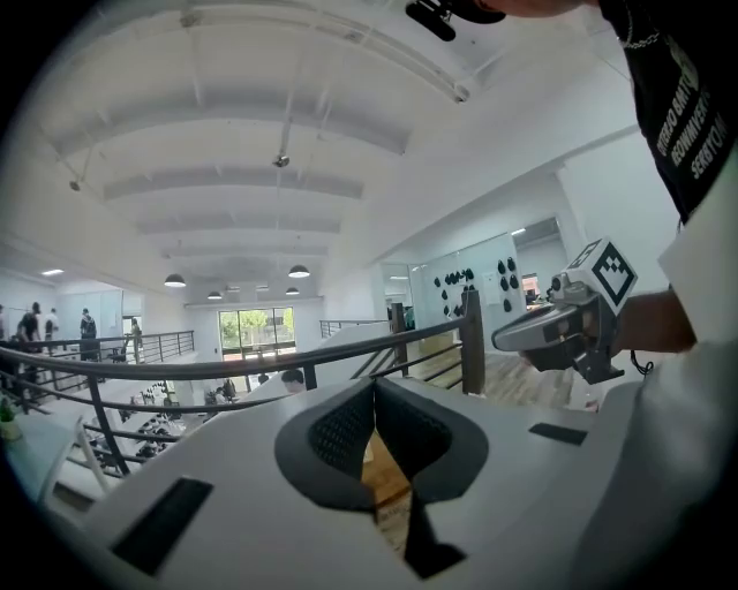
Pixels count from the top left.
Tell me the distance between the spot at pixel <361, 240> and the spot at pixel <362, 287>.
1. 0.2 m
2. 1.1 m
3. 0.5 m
2
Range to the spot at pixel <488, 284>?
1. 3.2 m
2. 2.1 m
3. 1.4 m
1
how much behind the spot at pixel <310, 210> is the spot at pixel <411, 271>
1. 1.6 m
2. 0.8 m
2
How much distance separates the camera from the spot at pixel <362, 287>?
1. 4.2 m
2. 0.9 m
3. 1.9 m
1
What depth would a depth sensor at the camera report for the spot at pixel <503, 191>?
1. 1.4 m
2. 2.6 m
1
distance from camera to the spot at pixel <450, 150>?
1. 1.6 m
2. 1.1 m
1
